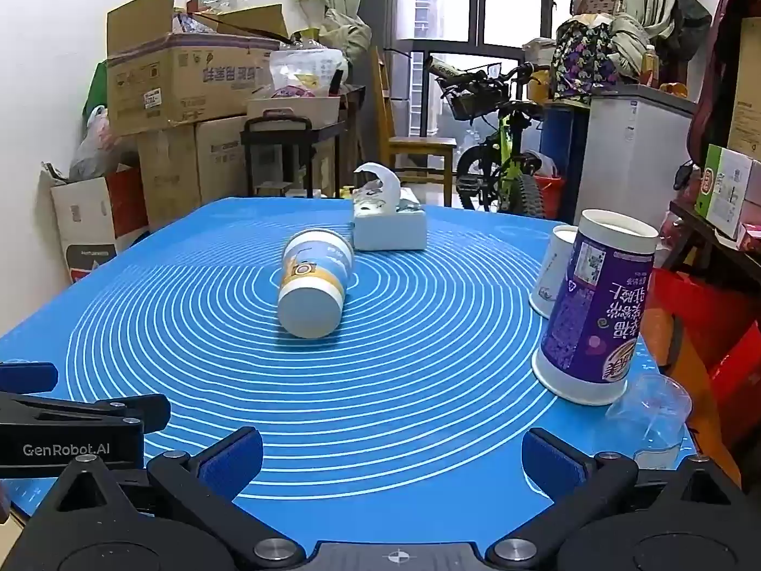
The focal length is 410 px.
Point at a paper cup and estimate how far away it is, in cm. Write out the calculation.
Pixel: (316, 258)
Endpoints: (282, 278), (345, 288)
Apparent size = √((345 − 282)² + (288 − 278)²) = 64 px
Real size ≈ 5.0 cm
Distance = focal length × real size / apparent size = 410 × 5.0 / 64 = 32.0 cm
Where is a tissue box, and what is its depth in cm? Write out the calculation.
Pixel: (400, 228)
Endpoints: (353, 219), (425, 218)
Apparent size = √((425 − 353)² + (219 − 218)²) = 72 px
Real size ≈ 8.4 cm
Distance = focal length × real size / apparent size = 410 × 8.4 / 72 = 47.8 cm
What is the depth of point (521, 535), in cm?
6.3
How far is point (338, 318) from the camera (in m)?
0.307
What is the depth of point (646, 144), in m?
1.051
